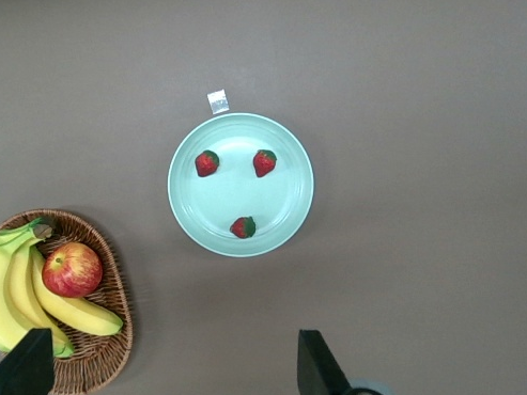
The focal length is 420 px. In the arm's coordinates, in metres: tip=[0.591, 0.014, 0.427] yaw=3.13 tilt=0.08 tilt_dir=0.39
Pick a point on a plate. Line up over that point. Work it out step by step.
Plate: at (189, 201)
Going straight down, the gripper lands at: (219, 189)
Error right in the picture ≈ -0.042 m
Error up in the picture ≈ -0.015 m
Picture right, in the arm's axes = (cos(yaw), sin(yaw)) = (cos(3.13), sin(3.13)) = (-1.000, 0.012)
Picture up, in the arm's axes = (-sin(yaw), cos(yaw)) = (-0.012, -1.000)
Move = error right × picture right + error up × picture up = -0.042 × (-1.000, 0.012) + (-0.015) × (-0.012, -1.000) = (0.042, 0.014) m
Target = tip + move = (0.591, 0.014) + (0.042, 0.014) = (0.633, 0.028) m
Length of the move = √(0.042² + 0.014²) = 0.044 m
Lined up already (within 0.02 m)? 0.044 ≥ 0.02, so no
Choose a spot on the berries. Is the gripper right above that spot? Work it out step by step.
Berries: at (207, 163)
Going straight down, the gripper lands at: (219, 189)
Error right in the picture ≈ -0.014 m
Error up in the picture ≈ 0.038 m
Picture right, in the arm's axes = (cos(yaw), sin(yaw)) = (cos(3.13), sin(3.13)) = (-1.000, 0.012)
Picture up, in the arm's axes = (-sin(yaw), cos(yaw)) = (-0.012, -1.000)
Move = error right × picture right + error up × picture up = -0.014 × (-1.000, 0.012) + 0.038 × (-0.012, -1.000) = (0.014, -0.038) m
Target = tip + move = (0.591, 0.014) + (0.014, -0.038) = (0.605, -0.024) m
Length of the move = √(0.014² + (-0.038)²) = 0.040 m
Lined up (within 0.02 m)? 0.040 ≥ 0.02, so no
